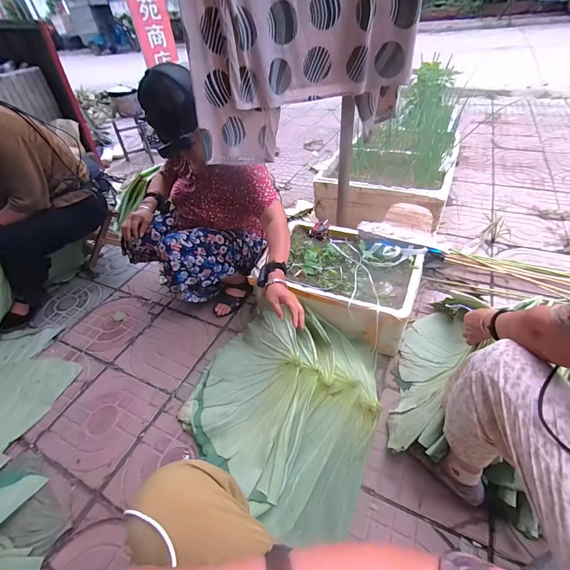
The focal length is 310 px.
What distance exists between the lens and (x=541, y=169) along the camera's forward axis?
2.19m

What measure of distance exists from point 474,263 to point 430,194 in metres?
0.38

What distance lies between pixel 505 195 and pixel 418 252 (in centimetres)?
128.9

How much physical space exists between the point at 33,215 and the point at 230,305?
2.773 feet

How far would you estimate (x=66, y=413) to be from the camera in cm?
101.7

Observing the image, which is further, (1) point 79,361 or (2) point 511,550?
(1) point 79,361

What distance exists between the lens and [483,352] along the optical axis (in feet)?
1.89

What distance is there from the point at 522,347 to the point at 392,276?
0.58m

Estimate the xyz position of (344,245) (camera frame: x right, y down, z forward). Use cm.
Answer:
(24.1, -15.9, 123.0)

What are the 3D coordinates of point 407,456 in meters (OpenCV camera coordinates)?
(0.338, 0.472, 0.840)

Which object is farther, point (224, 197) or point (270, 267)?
point (224, 197)

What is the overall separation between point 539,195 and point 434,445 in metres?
1.97

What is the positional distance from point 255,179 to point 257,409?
701 millimetres

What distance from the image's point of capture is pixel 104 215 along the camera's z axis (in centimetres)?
147.8

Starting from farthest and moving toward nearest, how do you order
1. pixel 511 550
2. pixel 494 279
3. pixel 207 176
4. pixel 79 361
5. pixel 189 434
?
pixel 494 279
pixel 79 361
pixel 207 176
pixel 189 434
pixel 511 550

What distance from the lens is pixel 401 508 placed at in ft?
2.53

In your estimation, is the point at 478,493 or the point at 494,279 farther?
the point at 494,279

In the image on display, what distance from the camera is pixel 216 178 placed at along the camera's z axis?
105.6 cm

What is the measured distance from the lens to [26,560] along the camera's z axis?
0.74 meters

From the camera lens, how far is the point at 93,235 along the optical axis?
147.0 cm

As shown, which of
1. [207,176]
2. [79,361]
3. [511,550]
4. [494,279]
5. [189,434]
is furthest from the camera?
[494,279]

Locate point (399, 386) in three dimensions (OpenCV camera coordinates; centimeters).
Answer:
(37.6, 33.5, 100.8)

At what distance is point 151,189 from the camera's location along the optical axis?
1255 mm
